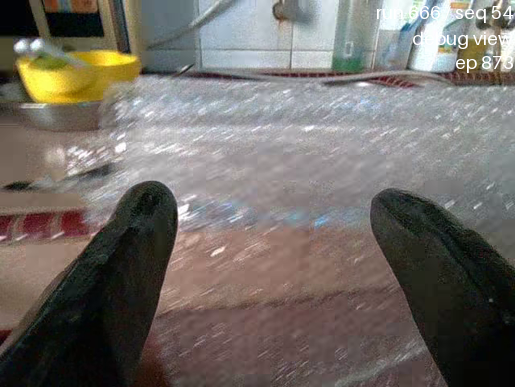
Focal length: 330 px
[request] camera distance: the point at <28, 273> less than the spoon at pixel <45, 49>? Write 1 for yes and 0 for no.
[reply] 1
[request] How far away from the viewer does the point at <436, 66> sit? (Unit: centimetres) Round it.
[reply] 69
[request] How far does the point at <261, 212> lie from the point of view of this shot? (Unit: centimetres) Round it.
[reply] 18
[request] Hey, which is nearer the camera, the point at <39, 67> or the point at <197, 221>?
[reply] point at <197, 221>
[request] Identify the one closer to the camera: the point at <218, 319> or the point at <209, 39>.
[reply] point at <218, 319>
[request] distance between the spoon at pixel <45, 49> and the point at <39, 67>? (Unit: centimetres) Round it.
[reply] 4
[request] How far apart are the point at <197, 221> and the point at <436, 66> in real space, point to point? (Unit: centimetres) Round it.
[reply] 72
